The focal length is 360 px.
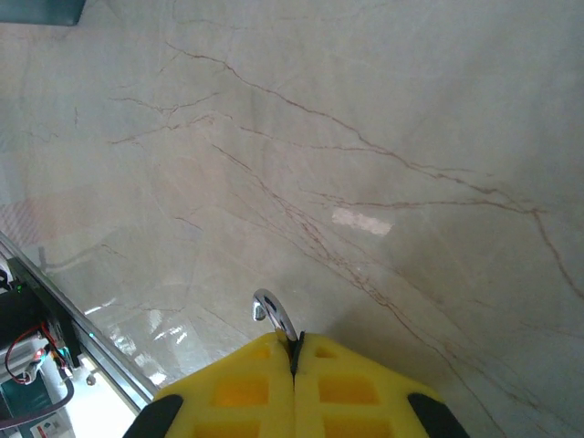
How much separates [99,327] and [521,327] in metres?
0.29

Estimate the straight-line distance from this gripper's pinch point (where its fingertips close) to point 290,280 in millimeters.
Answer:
21

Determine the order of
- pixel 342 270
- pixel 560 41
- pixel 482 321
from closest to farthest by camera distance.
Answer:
pixel 560 41
pixel 482 321
pixel 342 270

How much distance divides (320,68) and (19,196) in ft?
1.16

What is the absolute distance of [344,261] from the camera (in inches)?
3.46

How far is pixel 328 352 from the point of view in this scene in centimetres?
8.0

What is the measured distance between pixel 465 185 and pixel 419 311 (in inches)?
1.19

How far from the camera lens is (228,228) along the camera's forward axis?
117 millimetres

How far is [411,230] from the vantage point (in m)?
0.07

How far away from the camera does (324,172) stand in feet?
0.27

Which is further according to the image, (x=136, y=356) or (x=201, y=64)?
(x=136, y=356)

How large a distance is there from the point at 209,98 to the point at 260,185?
3.0 centimetres

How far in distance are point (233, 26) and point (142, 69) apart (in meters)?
0.05

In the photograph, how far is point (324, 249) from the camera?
0.09 metres

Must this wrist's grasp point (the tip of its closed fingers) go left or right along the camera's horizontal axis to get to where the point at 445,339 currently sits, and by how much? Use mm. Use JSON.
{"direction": "right", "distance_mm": 32}

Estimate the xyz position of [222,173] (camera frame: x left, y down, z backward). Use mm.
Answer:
(20, -14, -110)

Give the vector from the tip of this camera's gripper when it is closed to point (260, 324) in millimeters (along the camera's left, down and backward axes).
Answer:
(11, 0, -29)

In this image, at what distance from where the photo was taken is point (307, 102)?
0.263 ft

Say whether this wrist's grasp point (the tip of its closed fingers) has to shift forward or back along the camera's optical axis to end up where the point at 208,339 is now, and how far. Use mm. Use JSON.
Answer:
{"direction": "forward", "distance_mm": 61}

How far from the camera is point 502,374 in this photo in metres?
0.07

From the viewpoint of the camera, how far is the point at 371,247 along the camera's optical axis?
0.08 meters

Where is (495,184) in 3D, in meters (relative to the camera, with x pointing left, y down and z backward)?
(-0.035, -0.006, -0.060)

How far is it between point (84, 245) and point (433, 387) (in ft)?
0.74

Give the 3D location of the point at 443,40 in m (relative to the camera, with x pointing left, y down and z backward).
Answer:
(-0.026, -0.030, -0.058)

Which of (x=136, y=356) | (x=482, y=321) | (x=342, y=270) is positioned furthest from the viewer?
(x=136, y=356)

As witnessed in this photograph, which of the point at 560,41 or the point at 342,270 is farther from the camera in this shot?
the point at 342,270
